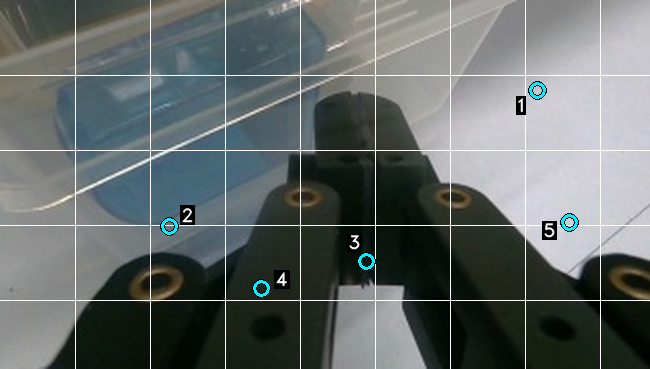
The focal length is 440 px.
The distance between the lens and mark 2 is 0.143 meters.
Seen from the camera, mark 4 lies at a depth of 0.062 meters.
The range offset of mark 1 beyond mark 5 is 0.029 meters.
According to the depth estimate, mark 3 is 0.095 meters from the camera.
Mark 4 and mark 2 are 0.091 meters apart.
